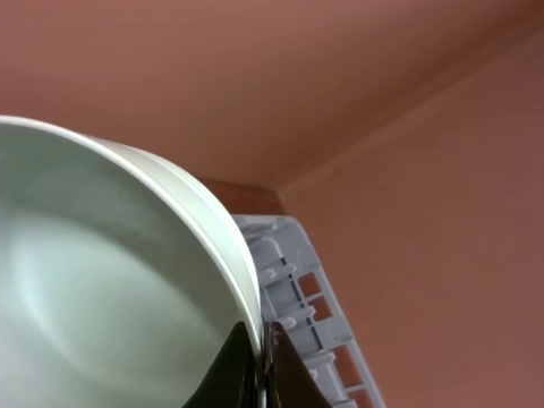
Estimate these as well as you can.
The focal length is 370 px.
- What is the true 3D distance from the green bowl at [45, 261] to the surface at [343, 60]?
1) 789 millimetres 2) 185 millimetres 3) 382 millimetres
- 3)
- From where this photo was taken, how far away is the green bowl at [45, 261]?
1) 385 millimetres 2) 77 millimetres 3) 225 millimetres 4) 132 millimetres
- 4)
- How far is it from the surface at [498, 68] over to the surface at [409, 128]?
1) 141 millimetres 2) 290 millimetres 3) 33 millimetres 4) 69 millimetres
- 1)
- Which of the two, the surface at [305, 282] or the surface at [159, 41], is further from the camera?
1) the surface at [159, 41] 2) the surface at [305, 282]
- 2)
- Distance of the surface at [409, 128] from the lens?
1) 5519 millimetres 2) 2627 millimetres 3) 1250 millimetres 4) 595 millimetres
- 4)
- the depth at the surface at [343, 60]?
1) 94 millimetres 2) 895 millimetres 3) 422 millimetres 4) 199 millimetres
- 3)
